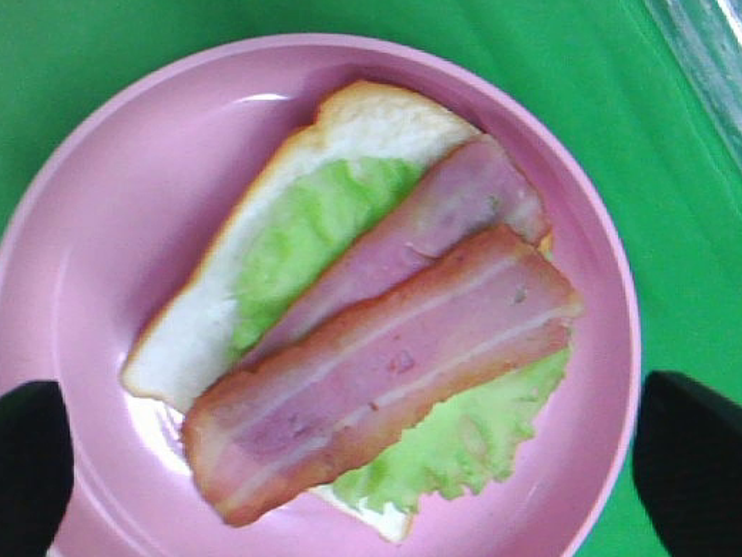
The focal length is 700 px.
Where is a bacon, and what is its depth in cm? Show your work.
Location: (301, 418)
Endpoints: (194, 477), (555, 270)
Span in pixels = sqrt((555 - 194)^2 + (477 - 270)^2) = 416 px
Actual span: about 13.1 cm
Distance from the camera = focal length * actual span / span in pixels = 700 * 13.1 / 416 = 22.0 cm
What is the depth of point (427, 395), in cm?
22.5
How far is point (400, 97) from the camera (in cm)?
22.7
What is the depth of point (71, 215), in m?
0.219
